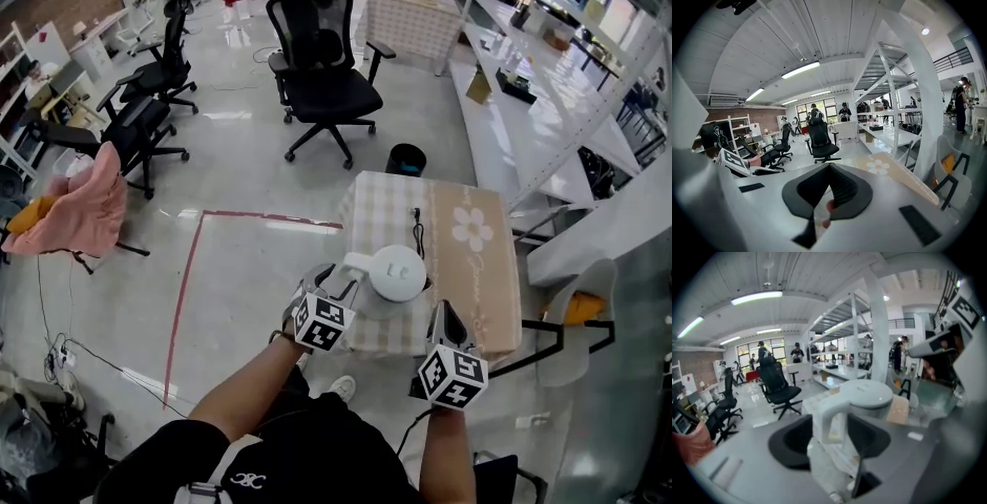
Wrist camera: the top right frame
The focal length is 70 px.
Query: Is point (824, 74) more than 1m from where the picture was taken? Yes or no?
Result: Yes
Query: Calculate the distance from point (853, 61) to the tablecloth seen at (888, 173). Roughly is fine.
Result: 3.1m
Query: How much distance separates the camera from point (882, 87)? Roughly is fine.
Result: 1.0m
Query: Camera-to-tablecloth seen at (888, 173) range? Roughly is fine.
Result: 0.4m
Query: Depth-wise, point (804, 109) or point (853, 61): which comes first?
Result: Point (853, 61)
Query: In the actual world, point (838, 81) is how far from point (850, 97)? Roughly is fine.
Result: 1.4m
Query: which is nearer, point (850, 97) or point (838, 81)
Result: Point (838, 81)
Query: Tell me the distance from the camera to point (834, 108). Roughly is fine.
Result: 4.6m
